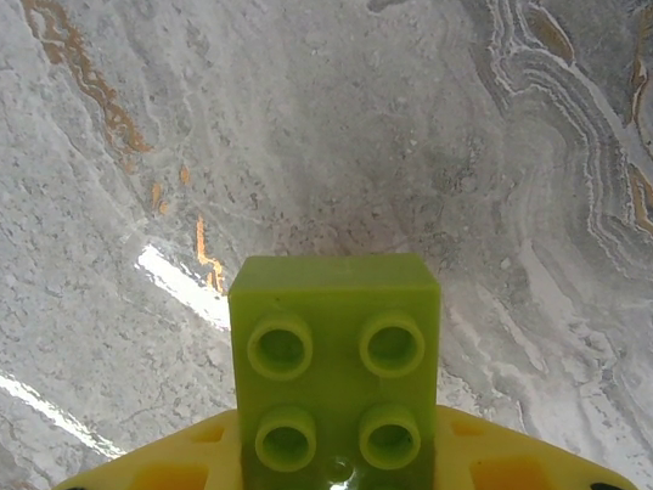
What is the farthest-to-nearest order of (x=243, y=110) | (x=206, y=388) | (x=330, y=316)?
(x=206, y=388) > (x=243, y=110) > (x=330, y=316)

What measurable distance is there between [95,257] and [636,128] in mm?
145

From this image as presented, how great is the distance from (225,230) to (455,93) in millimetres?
68

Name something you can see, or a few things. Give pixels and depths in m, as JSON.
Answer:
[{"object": "marble table", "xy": [123, 144], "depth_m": 0.123}]

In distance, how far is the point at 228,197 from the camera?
125 mm

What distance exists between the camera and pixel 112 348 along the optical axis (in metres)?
0.138

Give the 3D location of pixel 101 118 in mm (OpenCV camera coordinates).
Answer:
(-57, -32, 122)

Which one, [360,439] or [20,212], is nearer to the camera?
[360,439]

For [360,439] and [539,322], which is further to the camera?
[539,322]

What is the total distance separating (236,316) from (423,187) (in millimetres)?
68

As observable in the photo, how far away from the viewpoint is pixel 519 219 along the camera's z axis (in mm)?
124

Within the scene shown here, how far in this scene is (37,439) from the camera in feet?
0.482

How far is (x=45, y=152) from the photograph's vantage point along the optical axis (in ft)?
0.408

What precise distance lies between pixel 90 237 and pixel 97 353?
35 mm

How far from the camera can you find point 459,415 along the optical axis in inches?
3.34

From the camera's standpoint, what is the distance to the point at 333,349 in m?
0.074

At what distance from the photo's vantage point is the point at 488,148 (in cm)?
12.0

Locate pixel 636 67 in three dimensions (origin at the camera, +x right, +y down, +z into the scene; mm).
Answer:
(75, -43, 113)
